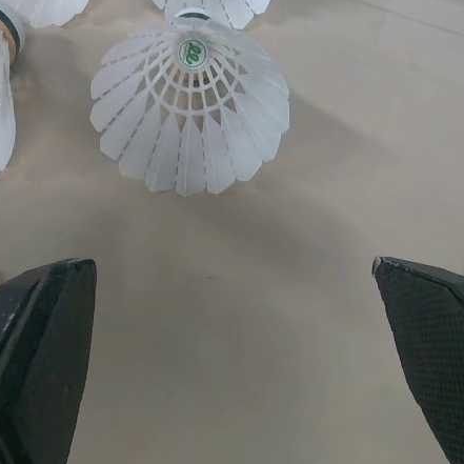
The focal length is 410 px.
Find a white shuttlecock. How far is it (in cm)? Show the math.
Location: (190, 109)
Edges: (101, 148), (276, 68)
Span in pixels = √((276 - 101)² + (148 - 68)²) = 192 px
Physical span ≈ 7.9 cm
Depth = focal length · physical span / span in pixels = 410 · 7.9 / 192 = 16.9 cm
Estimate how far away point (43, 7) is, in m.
0.196
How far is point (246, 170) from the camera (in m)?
0.159
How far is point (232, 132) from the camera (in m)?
0.164
